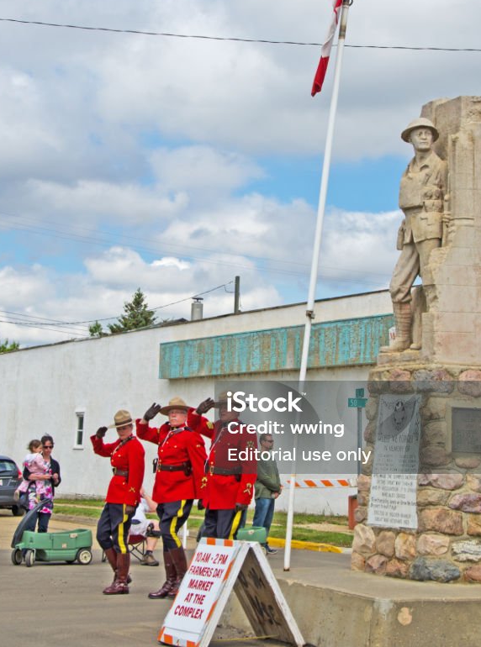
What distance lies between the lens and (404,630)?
8176 millimetres

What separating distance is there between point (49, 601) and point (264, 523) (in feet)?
19.9

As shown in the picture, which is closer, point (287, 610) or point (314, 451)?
point (287, 610)

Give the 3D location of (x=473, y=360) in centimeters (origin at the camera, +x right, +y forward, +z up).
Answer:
(219, 1054, -35)

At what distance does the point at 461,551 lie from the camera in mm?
9896

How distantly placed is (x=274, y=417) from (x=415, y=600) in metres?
12.3

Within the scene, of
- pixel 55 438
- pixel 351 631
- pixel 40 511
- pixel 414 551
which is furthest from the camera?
pixel 55 438

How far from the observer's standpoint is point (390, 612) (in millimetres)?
8180

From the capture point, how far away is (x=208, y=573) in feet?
28.5

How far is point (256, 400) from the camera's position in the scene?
17.3 m

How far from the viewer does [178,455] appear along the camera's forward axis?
11147mm

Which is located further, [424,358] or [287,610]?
[424,358]

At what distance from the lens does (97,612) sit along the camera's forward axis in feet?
35.3

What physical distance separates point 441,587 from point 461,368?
2.08 m

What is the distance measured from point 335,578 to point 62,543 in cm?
712

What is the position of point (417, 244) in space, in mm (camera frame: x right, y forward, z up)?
(1734, 10979, 778)

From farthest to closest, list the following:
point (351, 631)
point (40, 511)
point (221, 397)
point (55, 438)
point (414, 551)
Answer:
1. point (55, 438)
2. point (40, 511)
3. point (221, 397)
4. point (414, 551)
5. point (351, 631)

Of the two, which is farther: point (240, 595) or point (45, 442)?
point (45, 442)

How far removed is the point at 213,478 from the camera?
10.9 metres

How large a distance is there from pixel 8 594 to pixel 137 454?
90.0 inches

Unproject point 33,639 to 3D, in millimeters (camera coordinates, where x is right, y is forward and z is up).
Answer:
(-1674, 9166, -2549)

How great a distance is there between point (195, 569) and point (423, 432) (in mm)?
2595

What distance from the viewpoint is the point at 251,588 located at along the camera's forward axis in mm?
8954
